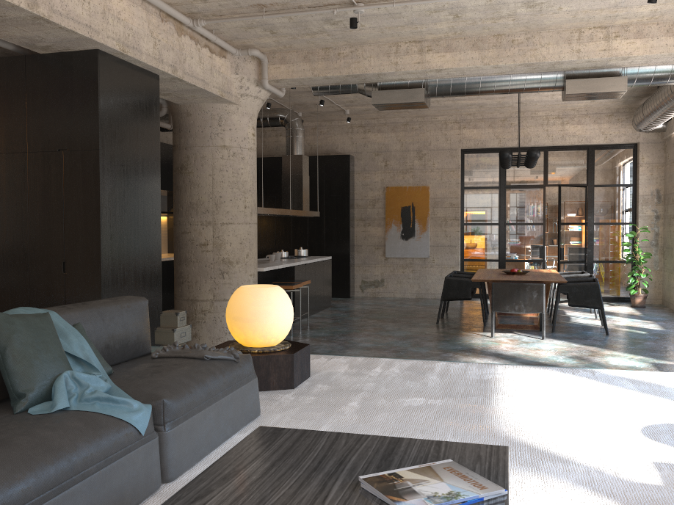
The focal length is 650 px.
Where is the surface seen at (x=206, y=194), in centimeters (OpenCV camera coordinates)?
(-160, -71, 799)

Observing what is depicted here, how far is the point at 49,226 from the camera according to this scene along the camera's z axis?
566 centimetres

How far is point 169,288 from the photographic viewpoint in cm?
1189

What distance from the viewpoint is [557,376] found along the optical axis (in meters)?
4.57

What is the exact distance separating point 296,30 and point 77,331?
201 inches

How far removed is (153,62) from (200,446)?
4271 mm

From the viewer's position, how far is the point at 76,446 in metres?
2.15

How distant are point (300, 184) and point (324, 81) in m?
3.52

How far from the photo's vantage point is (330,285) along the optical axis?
12218 millimetres

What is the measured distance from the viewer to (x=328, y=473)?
1954mm

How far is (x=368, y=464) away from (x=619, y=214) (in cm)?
1228

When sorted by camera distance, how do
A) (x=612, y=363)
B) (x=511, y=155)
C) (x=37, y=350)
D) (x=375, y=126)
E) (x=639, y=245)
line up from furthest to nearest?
1. (x=375, y=126)
2. (x=639, y=245)
3. (x=511, y=155)
4. (x=612, y=363)
5. (x=37, y=350)

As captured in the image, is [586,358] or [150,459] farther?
[586,358]

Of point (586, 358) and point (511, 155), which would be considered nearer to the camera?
point (586, 358)

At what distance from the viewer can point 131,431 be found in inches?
95.3

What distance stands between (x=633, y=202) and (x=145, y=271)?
10.2 meters

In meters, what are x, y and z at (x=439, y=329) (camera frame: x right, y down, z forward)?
(1.49, 1.13, 9.52)

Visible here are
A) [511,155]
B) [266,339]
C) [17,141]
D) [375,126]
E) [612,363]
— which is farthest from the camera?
[375,126]

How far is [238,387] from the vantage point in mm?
3361

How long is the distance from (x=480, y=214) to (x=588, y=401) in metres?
9.93

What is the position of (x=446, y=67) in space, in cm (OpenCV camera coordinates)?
(126, -211, 745)

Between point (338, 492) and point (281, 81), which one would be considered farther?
point (281, 81)

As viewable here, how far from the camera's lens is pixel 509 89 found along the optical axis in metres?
8.11
